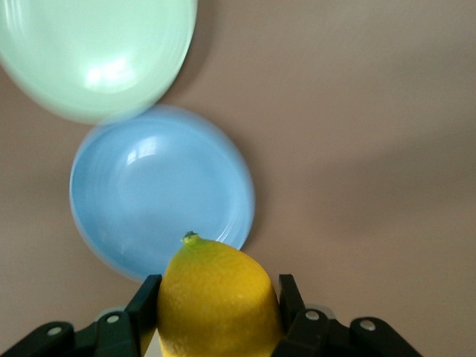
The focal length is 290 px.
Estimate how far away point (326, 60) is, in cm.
27.4
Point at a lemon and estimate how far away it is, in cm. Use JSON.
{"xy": [219, 308], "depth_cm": 12.0}
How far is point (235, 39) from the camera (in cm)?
27.6
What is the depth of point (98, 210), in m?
0.322
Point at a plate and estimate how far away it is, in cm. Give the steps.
Pixel: (158, 175)
Endpoints: (73, 217), (245, 162)
Size in the image = sqrt((245 - 73)^2 + (217 - 162)^2) = 181 px
Actual size: about 19.8 cm
Depth = focal length * actual size / size in the image = 290 * 19.8 / 181 = 31.7 cm
